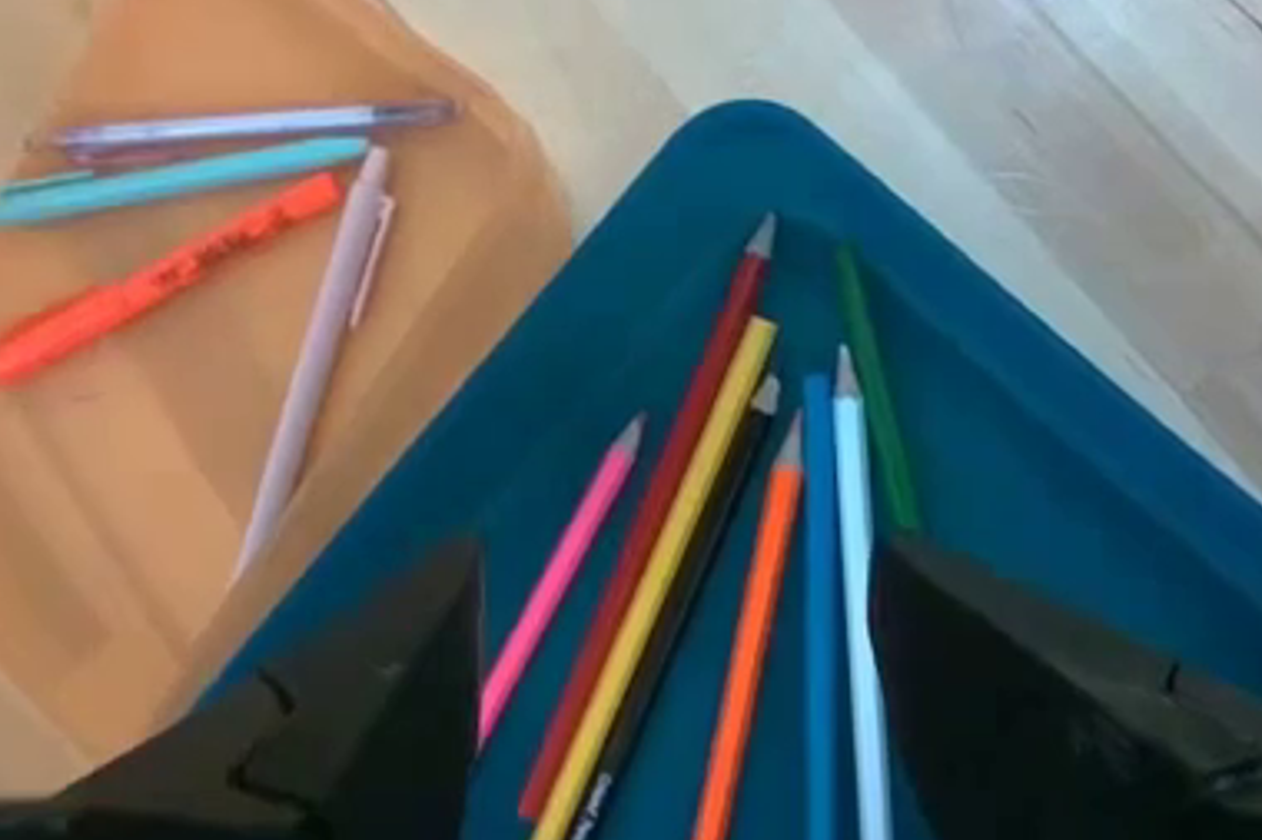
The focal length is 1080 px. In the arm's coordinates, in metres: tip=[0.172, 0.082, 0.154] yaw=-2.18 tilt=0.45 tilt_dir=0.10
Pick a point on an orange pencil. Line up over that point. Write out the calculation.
Orange pencil: at (782, 496)
Where the gripper would land: (815, 448)
Error right in the picture ≈ -0.008 m
Error up in the picture ≈ -0.013 m
Picture right, in the arm's axes = (cos(yaw), sin(yaw)) = (cos(-2.18), sin(-2.18)) = (-0.572, -0.820)
Picture up, in the arm's axes = (-sin(yaw), cos(yaw)) = (0.820, -0.572)
Move = error right × picture right + error up × picture up = -0.008 × (-0.572, -0.820) + (-0.013) × (0.820, -0.572) = (-0.006, 0.014) m
Target = tip + move = (0.172, 0.082) + (-0.006, 0.014) = (0.166, 0.096) m
Length of the move = √((-0.006)² + 0.014²) = 0.015 m
Already lined up (within 0.02 m)? 0.015 < 0.02, so yes
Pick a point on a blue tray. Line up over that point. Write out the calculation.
Blue tray: at (1071, 493)
Where the gripper would land: (815, 448)
Error right in the picture ≈ 0.059 m
Error up in the picture ≈ -0.010 m
Picture right, in the arm's axes = (cos(yaw), sin(yaw)) = (cos(-2.18), sin(-2.18)) = (-0.572, -0.820)
Picture up, in the arm's axes = (-sin(yaw), cos(yaw)) = (0.820, -0.572)
Move = error right × picture right + error up × picture up = 0.059 × (-0.572, -0.820) + (-0.010) × (0.820, -0.572) = (-0.042, -0.043) m
Target = tip + move = (0.172, 0.082) + (-0.042, -0.043) = (0.130, 0.039) m
Length of the move = √((-0.042)² + (-0.043)²) = 0.060 m
Already lined up (within 0.02 m)? 0.060 ≥ 0.02, so no
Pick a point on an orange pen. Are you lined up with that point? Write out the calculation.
Orange pen: at (58, 330)
Where the gripper would land: (815, 448)
Error right in the picture ≈ -0.229 m
Error up in the picture ≈ 0.031 m
Picture right, in the arm's axes = (cos(yaw), sin(yaw)) = (cos(-2.18), sin(-2.18)) = (-0.572, -0.820)
Picture up, in the arm's axes = (-sin(yaw), cos(yaw)) = (0.820, -0.572)
Move = error right × picture right + error up × picture up = -0.229 × (-0.572, -0.820) + 0.031 × (0.820, -0.572) = (0.156, 0.170) m
Target = tip + move = (0.172, 0.082) + (0.156, 0.170) = (0.328, 0.252) m
Length of the move = √(0.156² + 0.170²) = 0.231 m
Lined up (within 0.02 m)? 0.231 ≥ 0.02, so no
